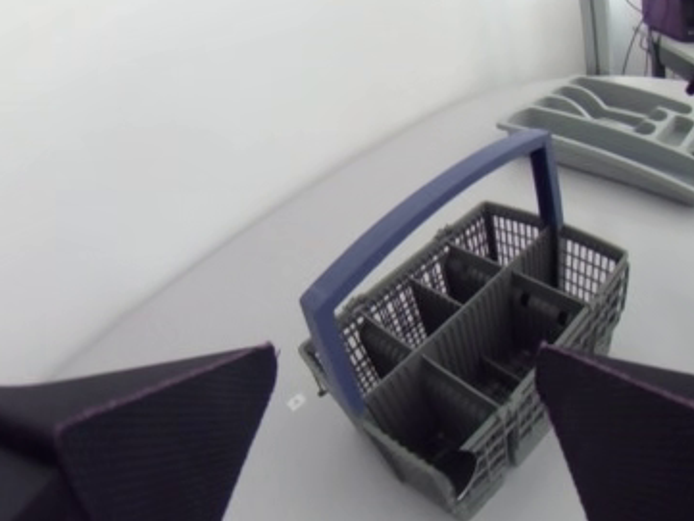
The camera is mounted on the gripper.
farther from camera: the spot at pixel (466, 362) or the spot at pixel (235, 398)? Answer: The spot at pixel (466, 362)
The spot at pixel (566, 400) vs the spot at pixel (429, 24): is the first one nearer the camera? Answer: Yes
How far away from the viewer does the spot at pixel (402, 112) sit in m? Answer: 0.874 metres
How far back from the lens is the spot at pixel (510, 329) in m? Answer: 0.342 metres
